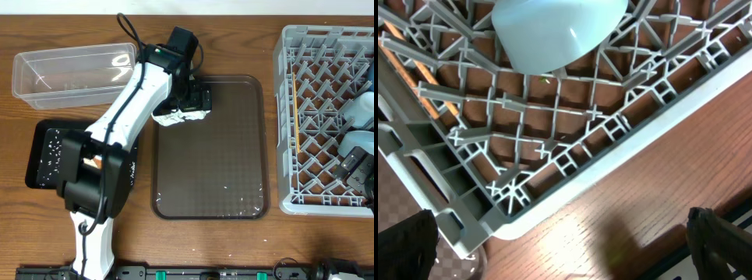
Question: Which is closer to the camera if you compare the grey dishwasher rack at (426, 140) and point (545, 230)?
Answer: The grey dishwasher rack at (426, 140)

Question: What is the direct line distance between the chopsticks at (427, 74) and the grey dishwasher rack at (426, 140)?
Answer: 7.9 cm

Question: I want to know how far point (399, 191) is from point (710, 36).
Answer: 40.6 cm

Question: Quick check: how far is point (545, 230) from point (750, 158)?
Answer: 25.1 cm

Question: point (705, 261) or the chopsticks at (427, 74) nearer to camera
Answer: Point (705, 261)

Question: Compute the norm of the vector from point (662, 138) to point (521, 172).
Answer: 16.6 cm

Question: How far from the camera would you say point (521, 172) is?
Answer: 28.6 cm

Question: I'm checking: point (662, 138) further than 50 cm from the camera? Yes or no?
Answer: No

